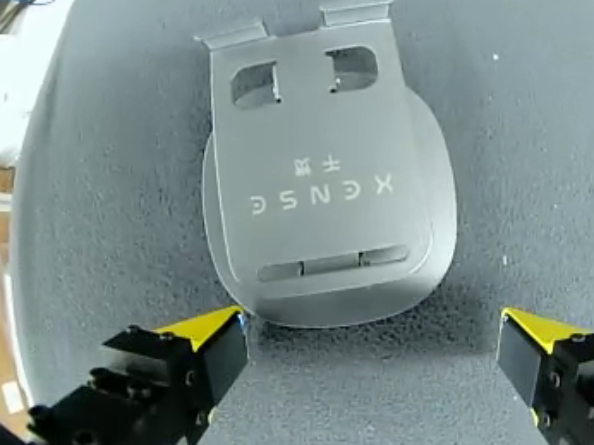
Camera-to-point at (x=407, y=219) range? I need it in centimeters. 9.3 centimeters
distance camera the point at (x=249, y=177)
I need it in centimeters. 10.2 centimeters
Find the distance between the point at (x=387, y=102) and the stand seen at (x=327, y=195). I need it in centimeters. 3.1 centimeters
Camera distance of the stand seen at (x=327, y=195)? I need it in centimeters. 9.8 centimeters
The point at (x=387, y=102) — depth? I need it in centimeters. 9.5 centimeters
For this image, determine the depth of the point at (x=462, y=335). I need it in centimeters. 10.6 centimeters
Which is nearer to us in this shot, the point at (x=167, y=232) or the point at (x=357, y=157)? the point at (x=357, y=157)
